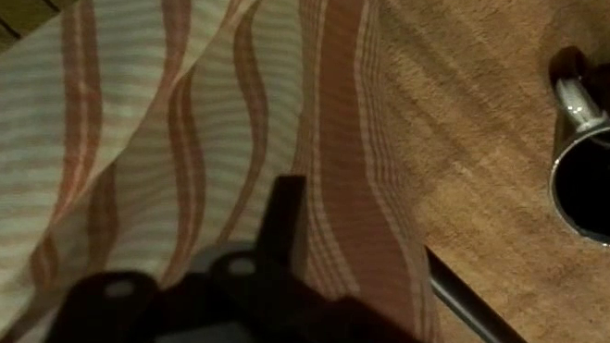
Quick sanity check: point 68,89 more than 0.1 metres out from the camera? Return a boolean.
True

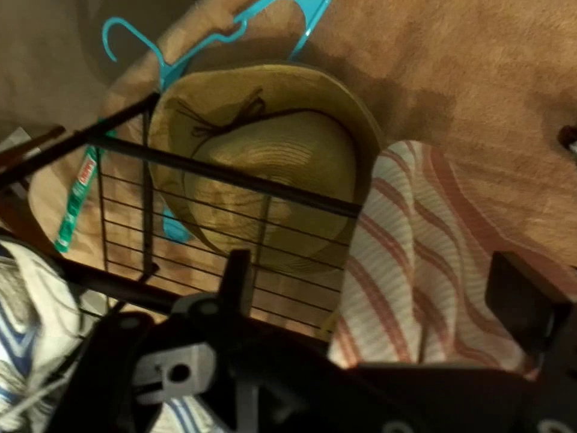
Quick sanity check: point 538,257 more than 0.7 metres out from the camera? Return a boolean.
False

